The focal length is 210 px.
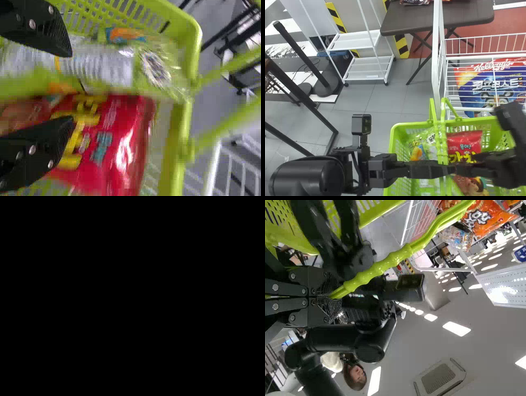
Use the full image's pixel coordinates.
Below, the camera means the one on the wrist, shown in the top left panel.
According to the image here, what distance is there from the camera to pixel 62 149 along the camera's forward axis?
0.509ft

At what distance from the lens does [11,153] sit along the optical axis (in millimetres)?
116

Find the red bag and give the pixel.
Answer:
[115,145]

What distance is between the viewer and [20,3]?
113 mm

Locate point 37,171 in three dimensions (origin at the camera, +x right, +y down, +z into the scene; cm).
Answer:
(-5.8, 4.6, 13.8)

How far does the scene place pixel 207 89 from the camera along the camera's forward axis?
1.706m

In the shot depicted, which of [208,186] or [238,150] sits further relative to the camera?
[238,150]

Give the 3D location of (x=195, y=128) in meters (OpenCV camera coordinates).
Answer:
(0.471, 0.224, 1.492)

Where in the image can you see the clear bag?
[149, 63]

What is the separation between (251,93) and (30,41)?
6.460 ft

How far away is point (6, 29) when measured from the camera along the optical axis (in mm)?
108

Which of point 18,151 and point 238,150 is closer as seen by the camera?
point 18,151

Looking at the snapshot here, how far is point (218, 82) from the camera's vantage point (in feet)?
5.891

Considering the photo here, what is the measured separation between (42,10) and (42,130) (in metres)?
0.077

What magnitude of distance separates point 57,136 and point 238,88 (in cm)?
201.3

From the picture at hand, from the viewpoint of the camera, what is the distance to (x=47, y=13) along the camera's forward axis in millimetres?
136

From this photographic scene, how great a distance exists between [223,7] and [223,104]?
1.302m

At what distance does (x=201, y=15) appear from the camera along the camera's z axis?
206.9 centimetres

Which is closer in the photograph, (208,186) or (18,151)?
(18,151)
